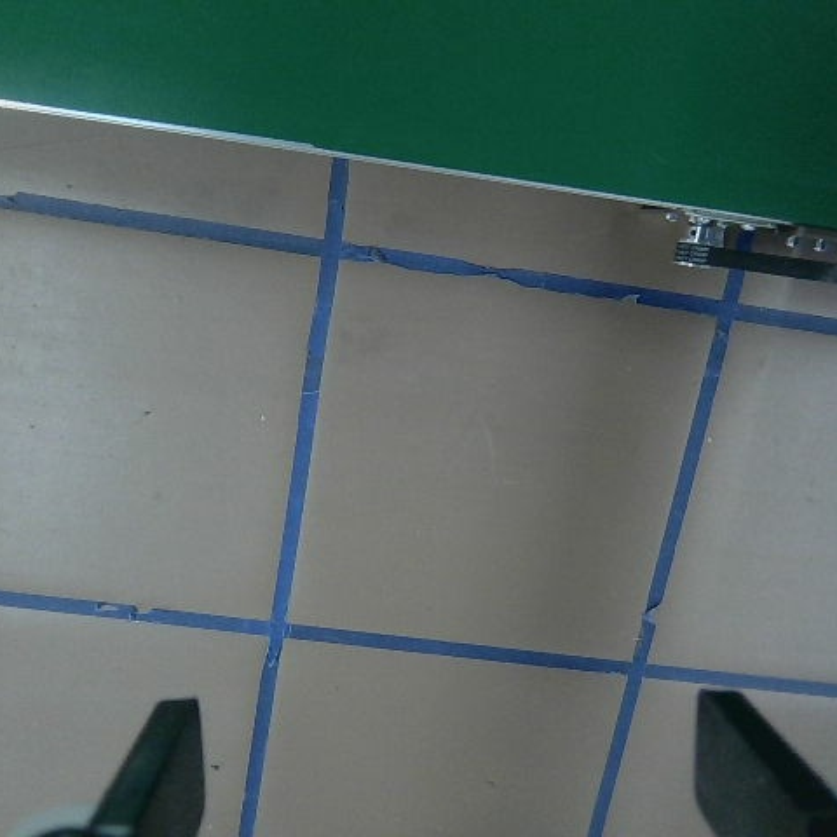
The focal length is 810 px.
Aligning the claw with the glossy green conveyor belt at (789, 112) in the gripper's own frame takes 18 centimeters right and 18 centimeters up.
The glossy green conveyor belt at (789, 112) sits 35 centimeters from the gripper's fingertips.
